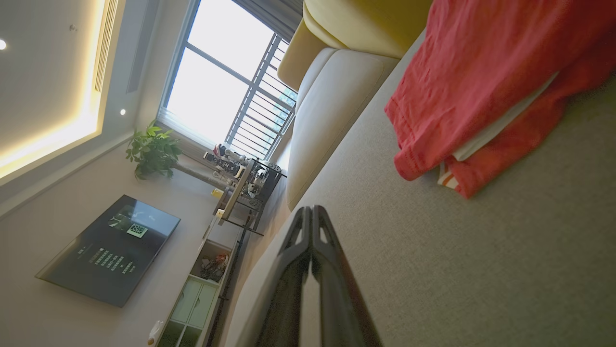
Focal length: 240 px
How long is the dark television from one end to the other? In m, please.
Approx. 1.15 m
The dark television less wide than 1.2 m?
Yes
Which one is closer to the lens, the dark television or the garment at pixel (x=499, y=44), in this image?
The garment
